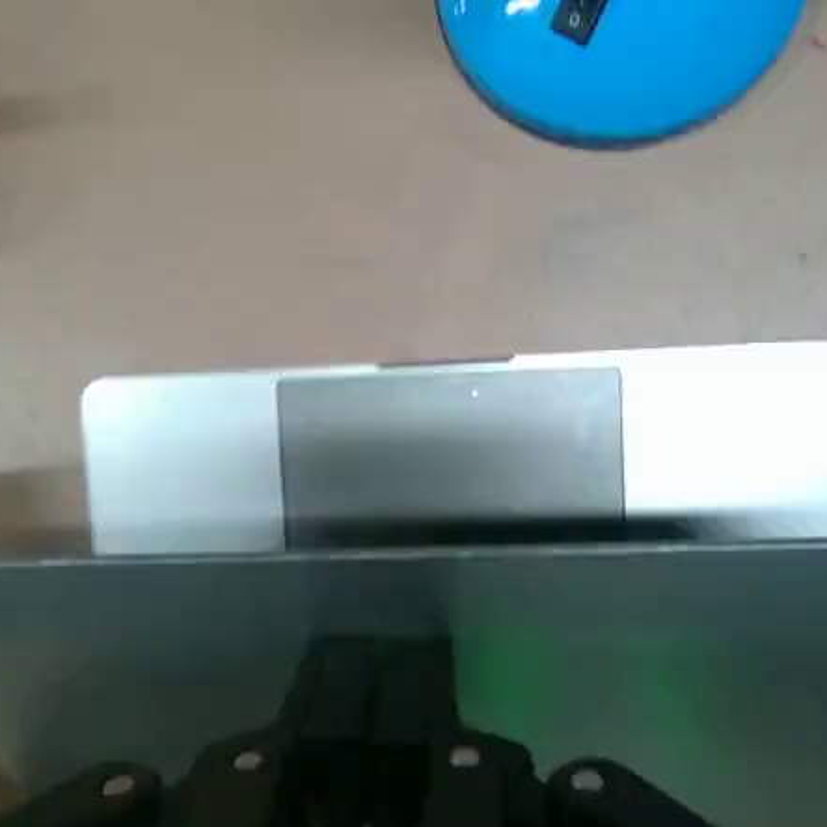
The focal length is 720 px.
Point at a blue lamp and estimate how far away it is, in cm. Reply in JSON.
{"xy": [587, 73], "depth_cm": 26.4}
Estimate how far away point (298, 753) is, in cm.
11.1
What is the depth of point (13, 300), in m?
0.311
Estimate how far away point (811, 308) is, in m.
0.274
